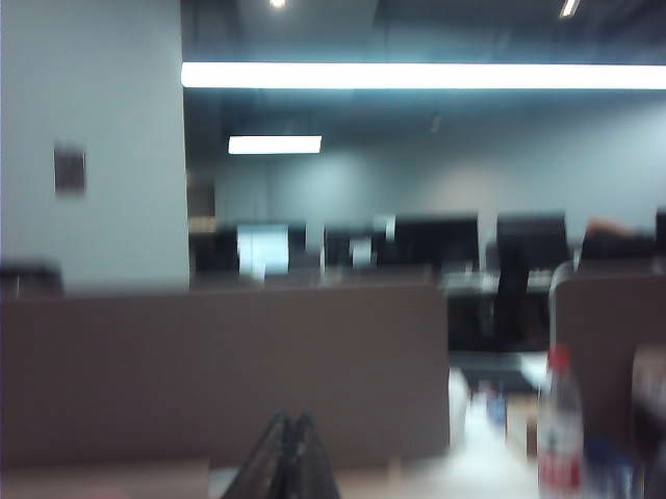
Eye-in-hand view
the red label @ (560,474) depth estimate - 0.72 m
the spot at pixel (136,117) depth from viewpoint - 2.17 m
estimated depth of the spot at pixel (178,270) - 2.26 m
the spot at pixel (450,46) z distance from camera - 4.22 m
nearer to lens (the spot at pixel (258,424) / the spot at pixel (515,207)) - The spot at pixel (258,424)
